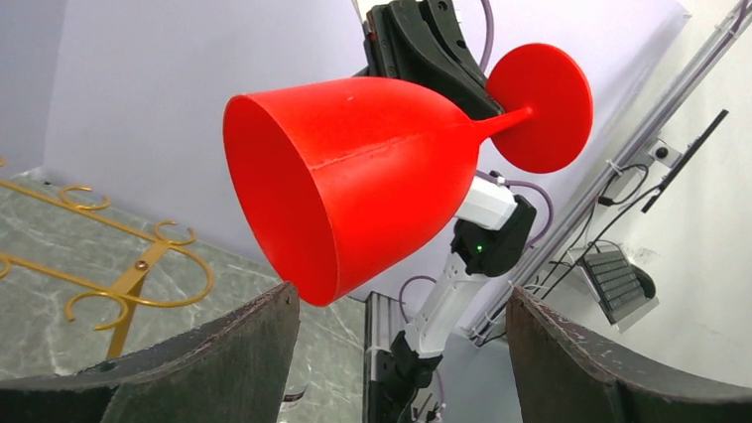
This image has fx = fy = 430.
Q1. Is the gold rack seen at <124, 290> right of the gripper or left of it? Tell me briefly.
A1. Looks like left.

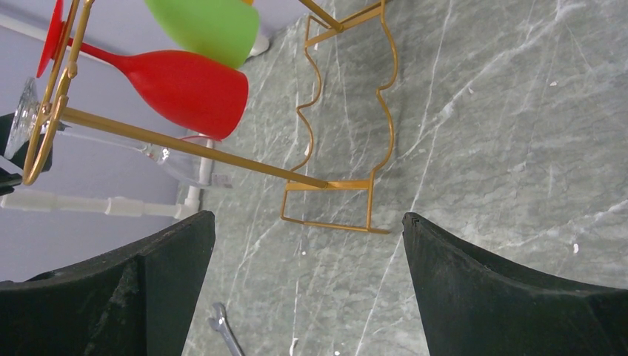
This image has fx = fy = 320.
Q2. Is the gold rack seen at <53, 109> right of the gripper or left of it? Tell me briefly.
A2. Looks like left.

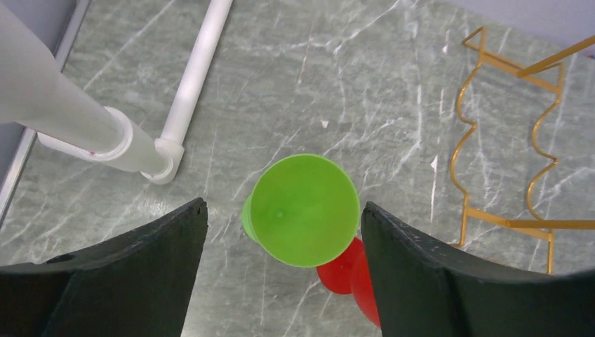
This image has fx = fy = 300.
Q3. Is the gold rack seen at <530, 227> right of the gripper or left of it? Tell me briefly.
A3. Looks like right.

